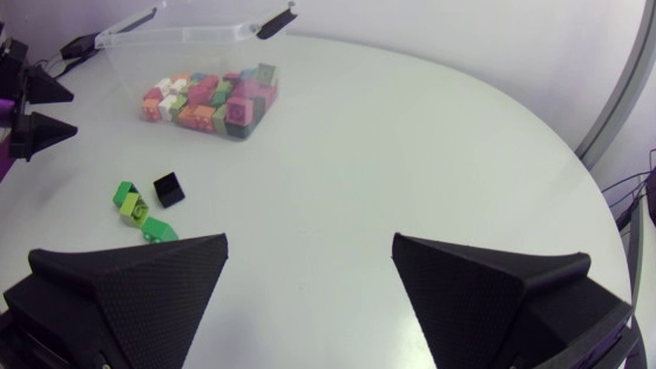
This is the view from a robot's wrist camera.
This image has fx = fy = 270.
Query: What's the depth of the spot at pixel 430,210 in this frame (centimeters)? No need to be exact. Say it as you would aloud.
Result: Thirty-two centimetres
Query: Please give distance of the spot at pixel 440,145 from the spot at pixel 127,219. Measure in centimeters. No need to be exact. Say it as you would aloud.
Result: Forty-six centimetres
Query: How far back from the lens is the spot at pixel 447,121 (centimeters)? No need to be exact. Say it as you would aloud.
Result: Forty-five centimetres
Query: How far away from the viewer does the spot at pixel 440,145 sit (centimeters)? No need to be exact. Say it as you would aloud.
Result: Forty centimetres
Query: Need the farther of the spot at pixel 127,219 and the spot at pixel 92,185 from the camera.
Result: The spot at pixel 92,185
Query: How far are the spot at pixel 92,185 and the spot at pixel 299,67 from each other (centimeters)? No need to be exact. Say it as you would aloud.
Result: Forty-six centimetres
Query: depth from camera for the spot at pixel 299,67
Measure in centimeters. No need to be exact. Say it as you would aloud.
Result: Fifty-two centimetres
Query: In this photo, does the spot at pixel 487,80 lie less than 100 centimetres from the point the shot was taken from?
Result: Yep
